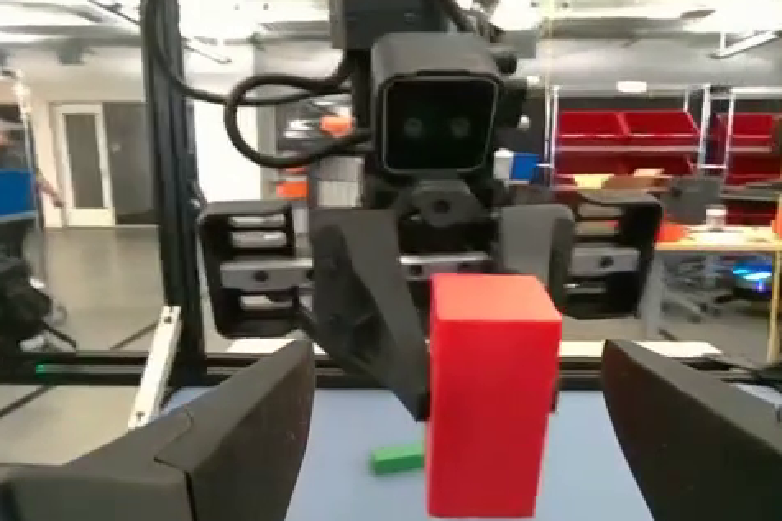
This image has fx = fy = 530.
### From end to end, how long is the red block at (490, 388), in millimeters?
approx. 67 millimeters

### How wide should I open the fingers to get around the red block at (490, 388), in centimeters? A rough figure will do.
approx. 3 centimeters

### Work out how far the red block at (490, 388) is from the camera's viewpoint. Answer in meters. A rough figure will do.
approx. 0.13 meters

